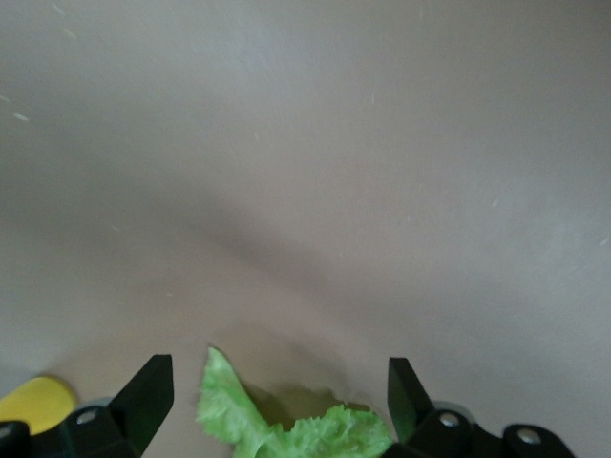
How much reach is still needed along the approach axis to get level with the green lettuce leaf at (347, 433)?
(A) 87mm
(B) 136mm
A
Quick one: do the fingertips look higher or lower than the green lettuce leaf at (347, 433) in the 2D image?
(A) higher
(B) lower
A
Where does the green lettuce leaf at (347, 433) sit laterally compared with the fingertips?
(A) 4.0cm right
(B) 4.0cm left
A
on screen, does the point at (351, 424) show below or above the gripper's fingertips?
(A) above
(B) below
B
